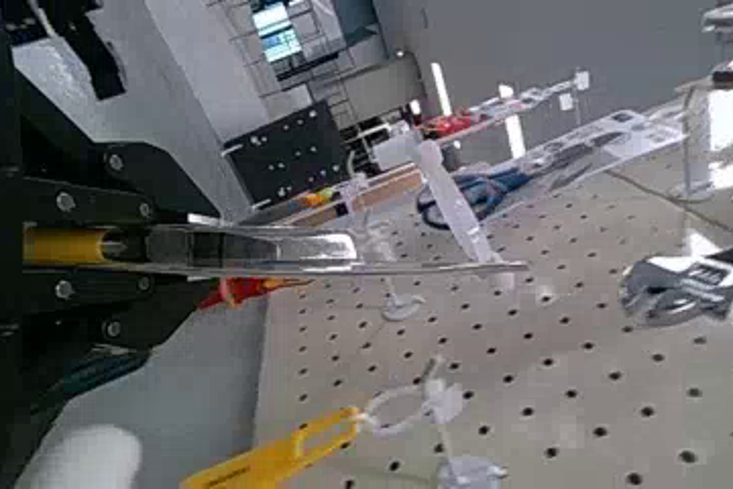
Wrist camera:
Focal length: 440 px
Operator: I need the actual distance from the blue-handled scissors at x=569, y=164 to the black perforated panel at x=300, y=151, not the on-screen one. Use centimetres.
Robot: 421.5 cm
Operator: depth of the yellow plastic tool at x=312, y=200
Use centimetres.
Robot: 50.1 cm
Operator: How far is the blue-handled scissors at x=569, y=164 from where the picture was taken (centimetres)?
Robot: 33.8 cm
